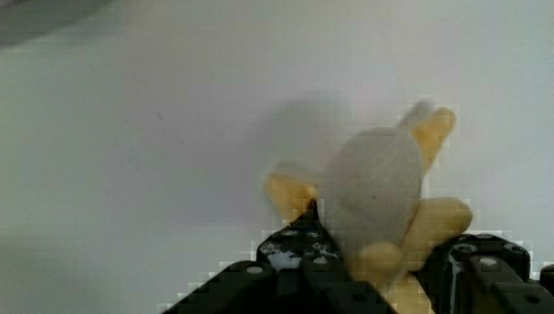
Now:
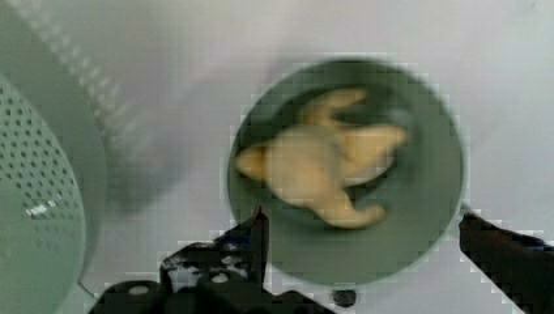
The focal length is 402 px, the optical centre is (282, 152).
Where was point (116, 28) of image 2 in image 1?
out of view
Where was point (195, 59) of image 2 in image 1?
out of view
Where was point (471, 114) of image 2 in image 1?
out of view
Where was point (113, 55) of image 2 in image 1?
out of view
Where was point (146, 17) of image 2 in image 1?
out of view
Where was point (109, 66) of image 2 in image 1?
out of view
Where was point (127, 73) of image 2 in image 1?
out of view
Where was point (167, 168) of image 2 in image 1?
out of view
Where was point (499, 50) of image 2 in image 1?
out of view
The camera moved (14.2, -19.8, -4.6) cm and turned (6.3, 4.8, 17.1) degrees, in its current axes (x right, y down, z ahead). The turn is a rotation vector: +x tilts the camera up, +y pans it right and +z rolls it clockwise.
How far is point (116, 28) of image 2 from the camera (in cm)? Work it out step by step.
Match in image 1: out of view, so can't triangulate
Depth ≈ 29.7 cm
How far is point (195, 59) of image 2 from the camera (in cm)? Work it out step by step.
Match in image 1: out of view, so can't triangulate
Depth ≈ 29.5 cm
